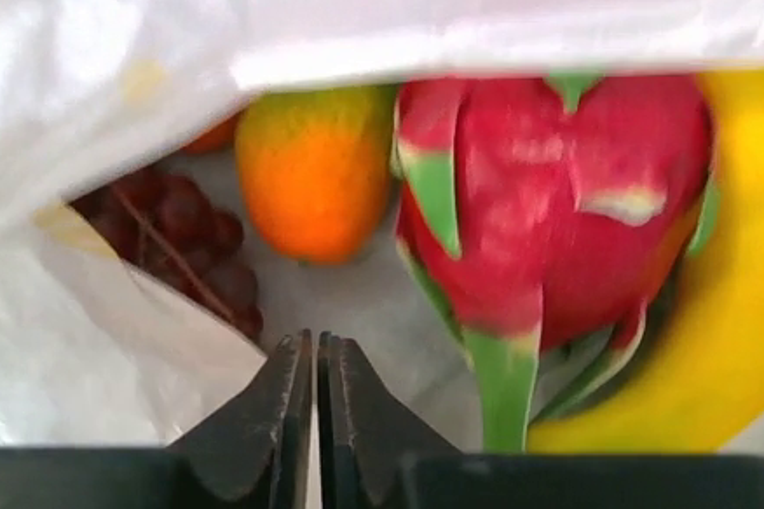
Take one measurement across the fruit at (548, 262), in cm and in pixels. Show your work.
Actual span ~ 7.6 cm
Edges: (412, 265), (673, 261)
Span in pixels = sqrt((673 - 412)**2 + (265 - 261)**2) = 261 px
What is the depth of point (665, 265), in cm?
19.7
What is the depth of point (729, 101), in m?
0.192
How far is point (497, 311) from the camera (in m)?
0.196
